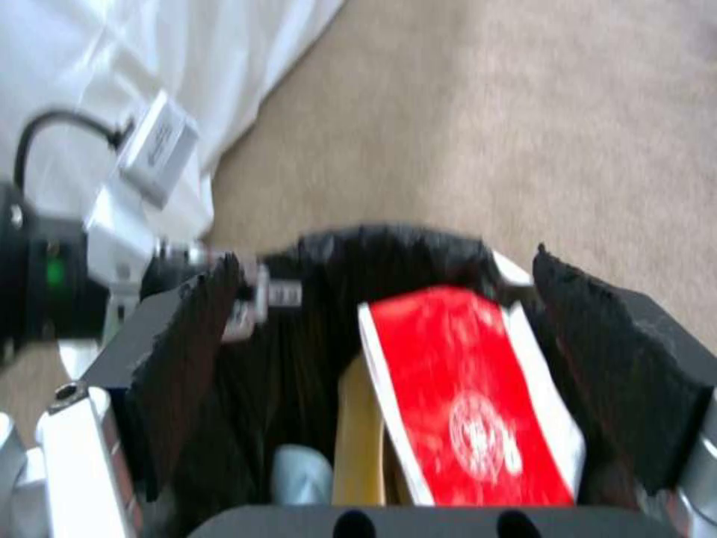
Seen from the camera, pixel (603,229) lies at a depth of 73.7 cm.
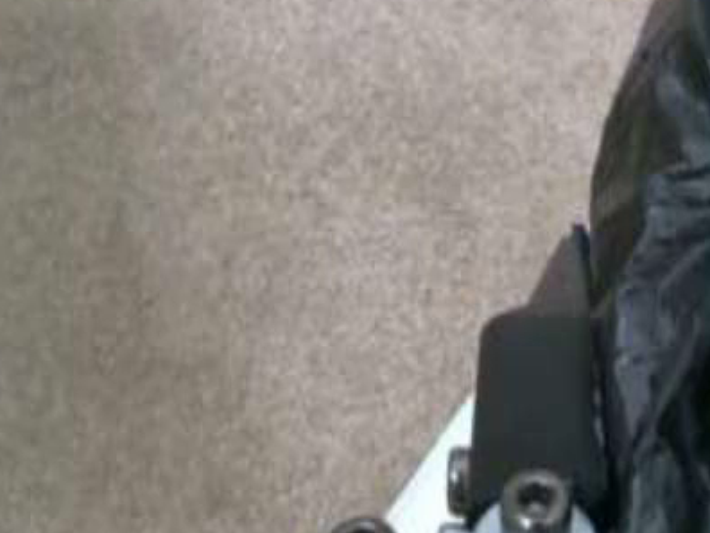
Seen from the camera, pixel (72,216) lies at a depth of 46.0 cm.
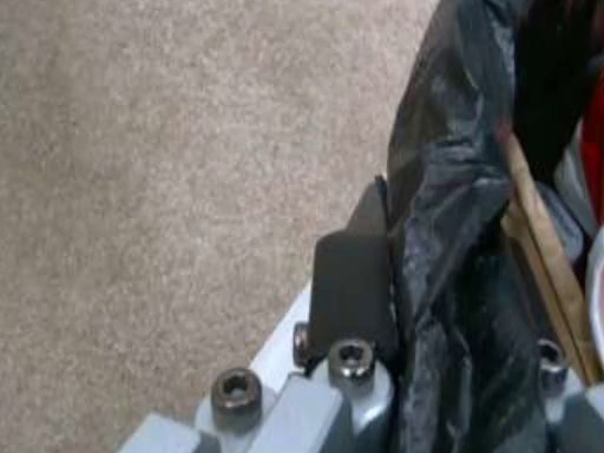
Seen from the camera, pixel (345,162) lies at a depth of 50.6 cm.
